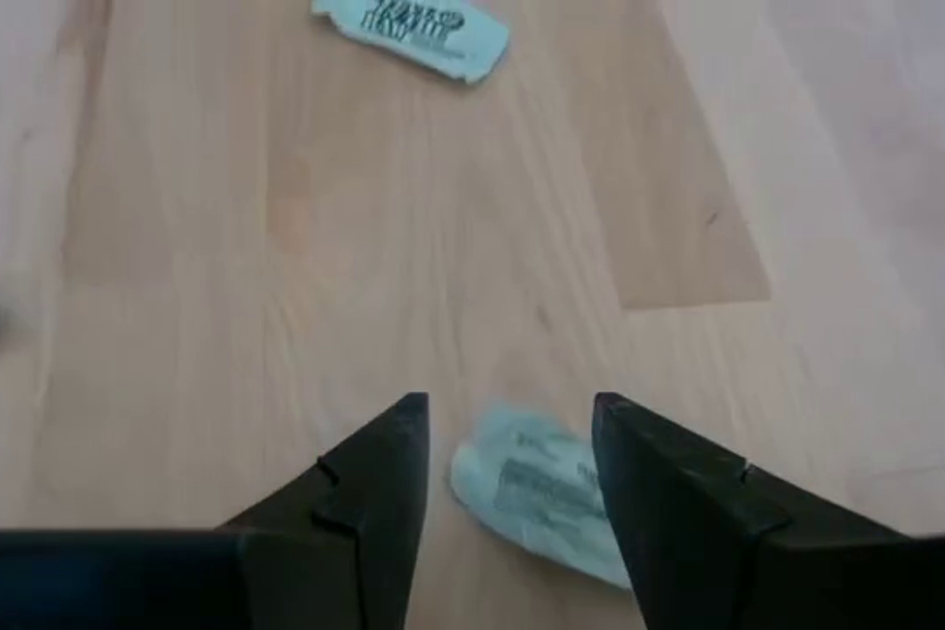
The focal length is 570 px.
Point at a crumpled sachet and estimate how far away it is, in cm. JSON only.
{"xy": [543, 490], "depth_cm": 13.1}
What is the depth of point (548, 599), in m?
0.122
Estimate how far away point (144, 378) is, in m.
0.129
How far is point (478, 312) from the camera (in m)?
0.149
